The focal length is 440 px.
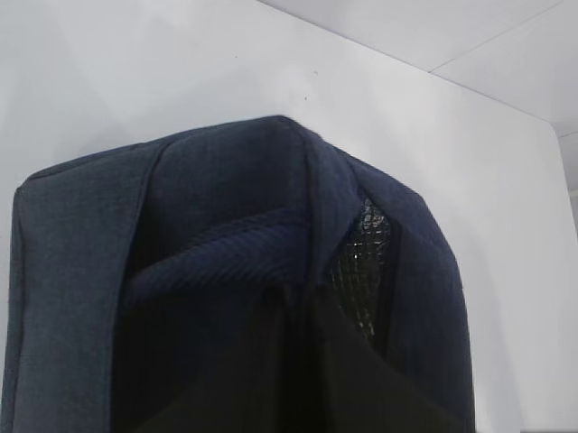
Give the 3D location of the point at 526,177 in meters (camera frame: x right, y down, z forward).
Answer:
(0.348, -0.036, 0.654)

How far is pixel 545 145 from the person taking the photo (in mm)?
709

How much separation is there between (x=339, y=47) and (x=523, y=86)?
0.299m

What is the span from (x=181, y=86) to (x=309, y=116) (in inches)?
5.07

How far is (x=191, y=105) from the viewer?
35.5 cm

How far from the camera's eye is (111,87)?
32.1 cm

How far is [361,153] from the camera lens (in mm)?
461

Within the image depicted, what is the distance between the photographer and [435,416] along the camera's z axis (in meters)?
0.066

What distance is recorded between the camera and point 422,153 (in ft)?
1.714

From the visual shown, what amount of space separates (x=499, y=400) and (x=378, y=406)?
523mm

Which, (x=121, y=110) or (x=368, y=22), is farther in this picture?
(x=368, y=22)

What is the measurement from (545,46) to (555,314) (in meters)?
0.352

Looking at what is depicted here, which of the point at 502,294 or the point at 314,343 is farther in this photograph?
the point at 502,294

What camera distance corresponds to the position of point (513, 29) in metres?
0.493

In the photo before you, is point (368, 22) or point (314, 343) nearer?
point (314, 343)

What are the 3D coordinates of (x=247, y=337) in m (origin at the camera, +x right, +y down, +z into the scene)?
(-0.008, 0.028, 0.091)

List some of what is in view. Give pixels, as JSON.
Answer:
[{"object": "strap handle", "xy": [217, 256]}]

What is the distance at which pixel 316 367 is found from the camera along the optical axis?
8.2 centimetres
